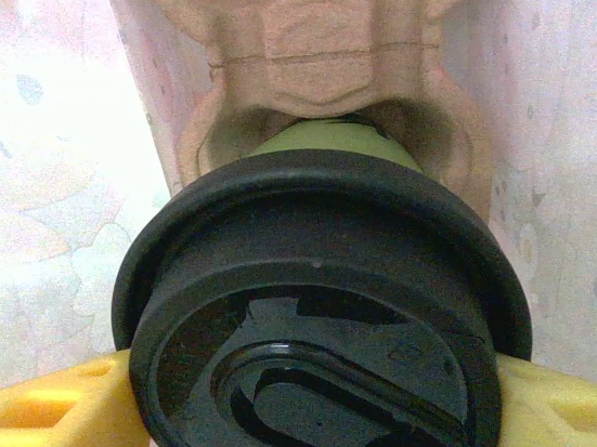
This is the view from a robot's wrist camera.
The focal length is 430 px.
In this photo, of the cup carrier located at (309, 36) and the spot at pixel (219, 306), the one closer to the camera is the spot at pixel (219, 306).
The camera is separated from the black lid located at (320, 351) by 73 millimetres.
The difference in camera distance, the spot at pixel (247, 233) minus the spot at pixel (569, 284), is -123 millimetres.
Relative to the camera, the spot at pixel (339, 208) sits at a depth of 73 millimetres.
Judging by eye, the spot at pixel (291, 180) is 73 millimetres from the camera.
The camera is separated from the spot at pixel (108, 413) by 72 millimetres.
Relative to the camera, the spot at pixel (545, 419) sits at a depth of 63 millimetres.
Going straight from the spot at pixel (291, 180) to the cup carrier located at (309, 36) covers 73 millimetres.
